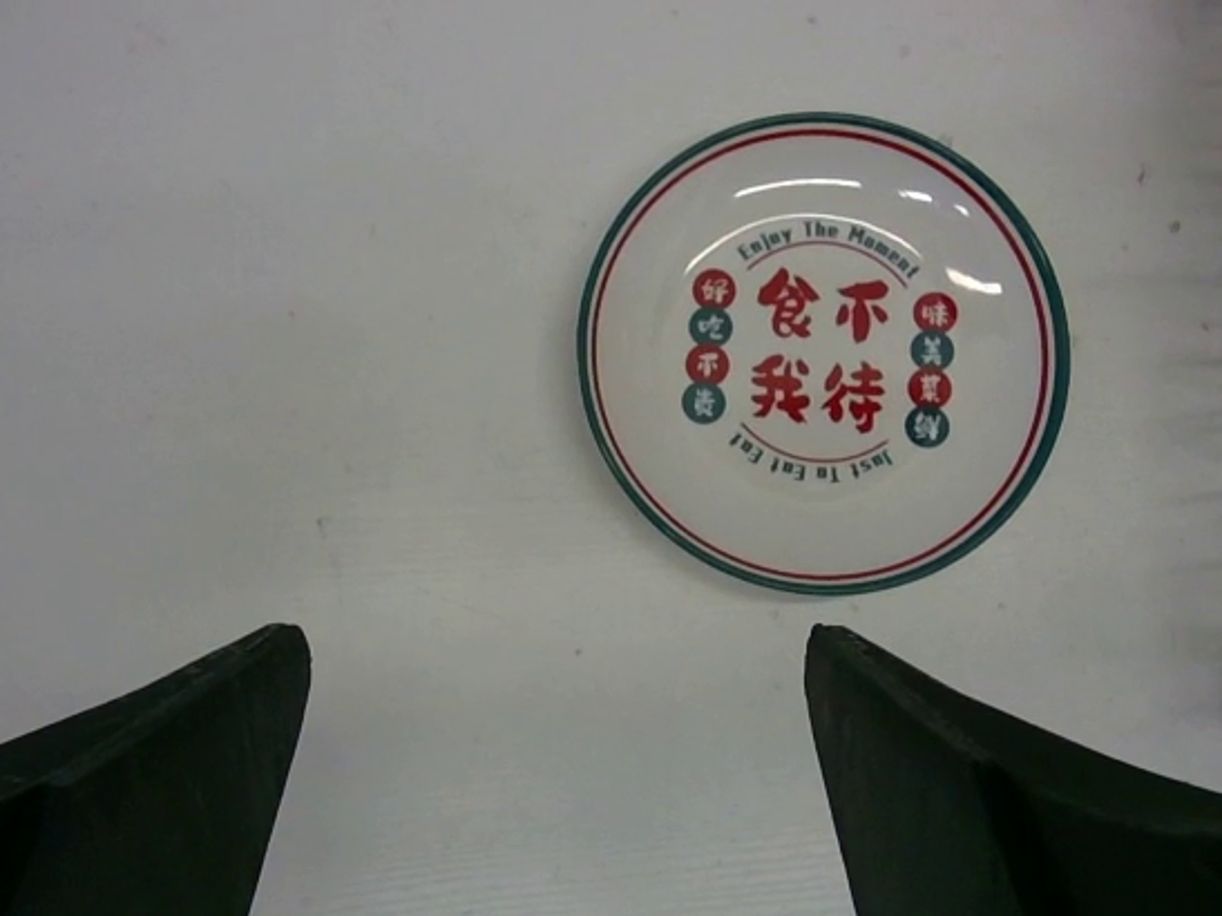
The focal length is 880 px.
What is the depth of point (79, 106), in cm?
38.8
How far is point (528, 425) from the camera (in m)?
0.38
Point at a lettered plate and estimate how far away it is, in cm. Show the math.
Position in the image: (820, 336)
Edge pixels: (579, 354), (1066, 354)
Size in pixels = 1066 - 579 = 487 px
Physical size ≈ 19.8 cm
Distance = focal length · physical size / size in pixels = 880 · 19.8 / 487 = 35.8 cm
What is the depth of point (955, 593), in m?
0.37
